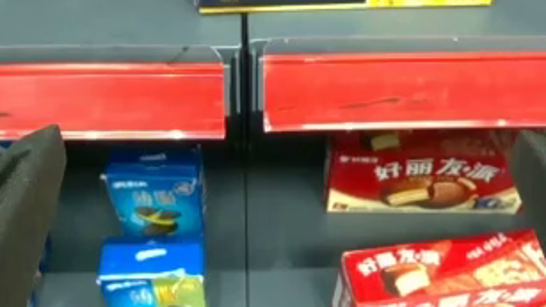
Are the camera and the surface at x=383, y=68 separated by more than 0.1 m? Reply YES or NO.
YES
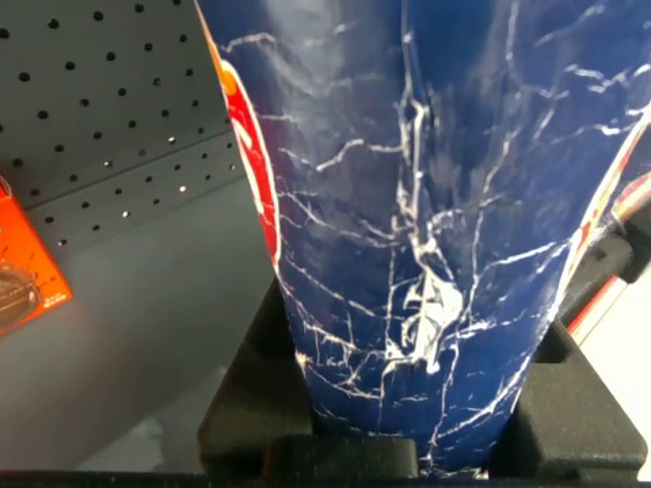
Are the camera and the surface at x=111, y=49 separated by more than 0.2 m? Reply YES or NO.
YES
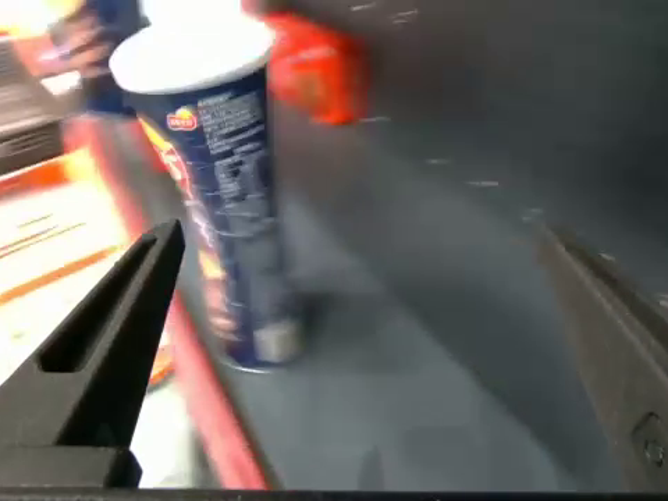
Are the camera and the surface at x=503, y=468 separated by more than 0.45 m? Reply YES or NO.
NO
